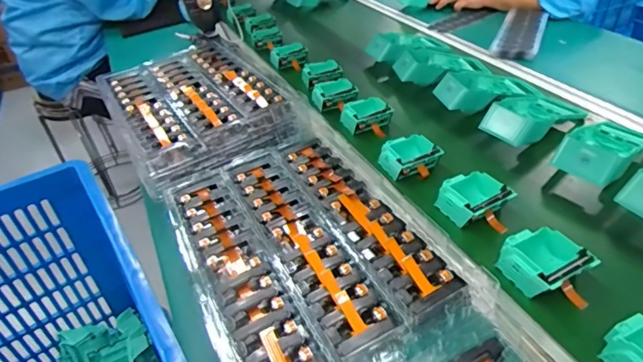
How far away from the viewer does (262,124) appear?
69.5 centimetres

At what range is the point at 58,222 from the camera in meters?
0.708

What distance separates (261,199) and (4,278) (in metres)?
0.451

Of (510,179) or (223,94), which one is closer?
(510,179)

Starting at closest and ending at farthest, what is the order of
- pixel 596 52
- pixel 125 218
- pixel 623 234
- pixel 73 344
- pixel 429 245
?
pixel 429 245, pixel 623 234, pixel 73 344, pixel 596 52, pixel 125 218

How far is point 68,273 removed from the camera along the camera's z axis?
0.762 m

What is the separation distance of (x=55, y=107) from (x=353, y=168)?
137.3 cm

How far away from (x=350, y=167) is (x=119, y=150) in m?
1.723

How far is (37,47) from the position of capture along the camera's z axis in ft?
4.516

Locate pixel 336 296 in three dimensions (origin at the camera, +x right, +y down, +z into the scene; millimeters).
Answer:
(16, 120, 453)

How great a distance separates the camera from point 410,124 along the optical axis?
0.833m

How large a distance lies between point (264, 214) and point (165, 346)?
0.663 feet

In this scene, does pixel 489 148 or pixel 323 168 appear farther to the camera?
pixel 489 148

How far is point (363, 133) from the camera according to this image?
0.775 m

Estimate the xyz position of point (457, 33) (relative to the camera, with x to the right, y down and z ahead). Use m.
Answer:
(0.354, -0.386, 1.139)

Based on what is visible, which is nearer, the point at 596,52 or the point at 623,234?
the point at 623,234

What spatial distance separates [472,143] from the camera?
74.2 centimetres

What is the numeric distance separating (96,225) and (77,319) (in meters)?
0.206

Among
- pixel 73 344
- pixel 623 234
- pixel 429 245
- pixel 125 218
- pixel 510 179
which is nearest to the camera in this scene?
pixel 429 245

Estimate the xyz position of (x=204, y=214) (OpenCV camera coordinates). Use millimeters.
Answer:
(-156, 44, 583)

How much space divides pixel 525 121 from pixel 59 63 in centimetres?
142.8

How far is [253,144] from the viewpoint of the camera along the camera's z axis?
690 mm

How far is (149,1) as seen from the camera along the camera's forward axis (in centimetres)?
137.9
